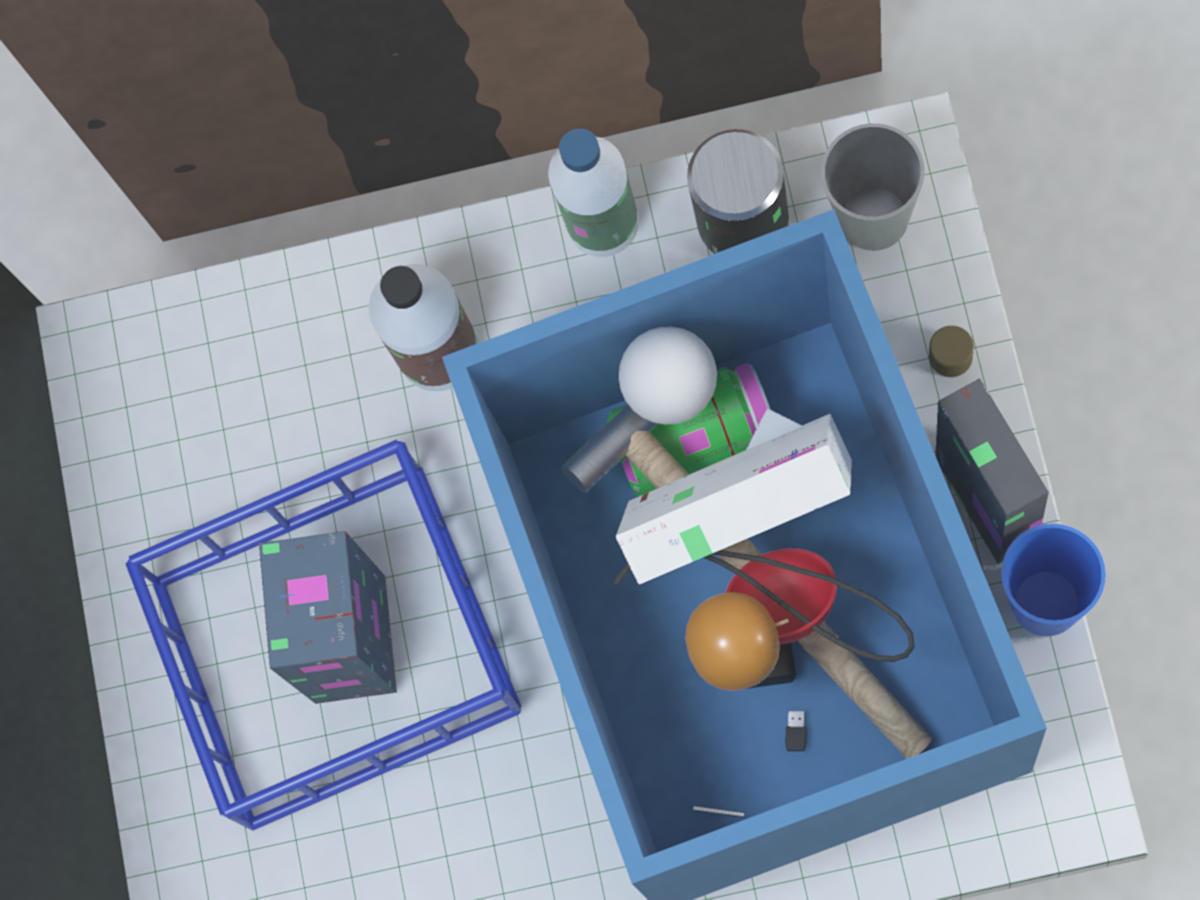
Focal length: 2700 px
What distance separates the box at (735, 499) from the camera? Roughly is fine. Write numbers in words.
Six feet.
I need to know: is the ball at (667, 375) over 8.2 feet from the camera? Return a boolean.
False
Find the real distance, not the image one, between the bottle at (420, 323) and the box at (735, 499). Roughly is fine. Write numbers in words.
One foot.
